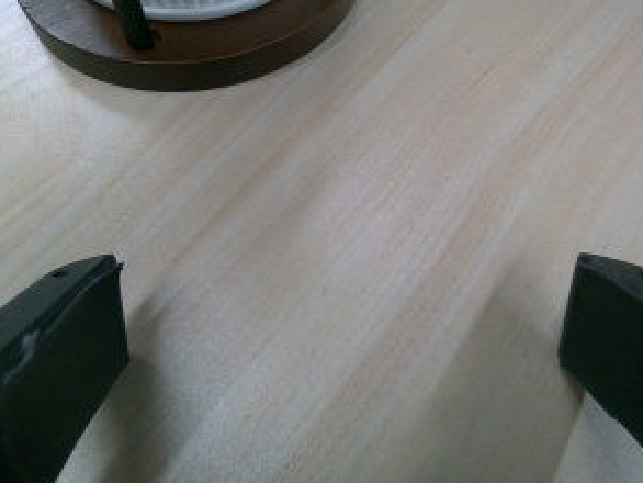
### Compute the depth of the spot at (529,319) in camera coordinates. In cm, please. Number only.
10.6

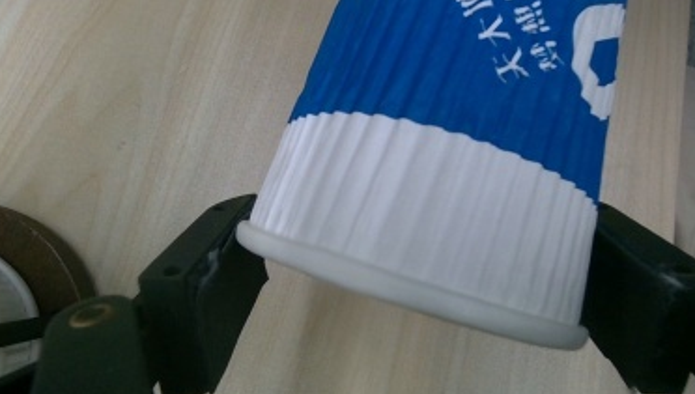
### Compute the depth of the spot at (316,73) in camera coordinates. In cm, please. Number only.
6.3

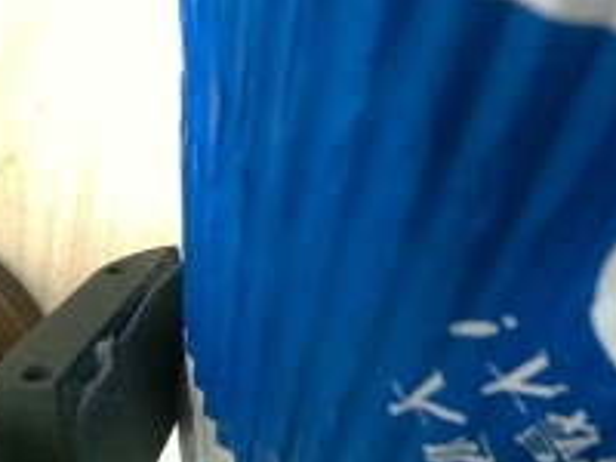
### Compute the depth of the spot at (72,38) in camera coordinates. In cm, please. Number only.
18.0

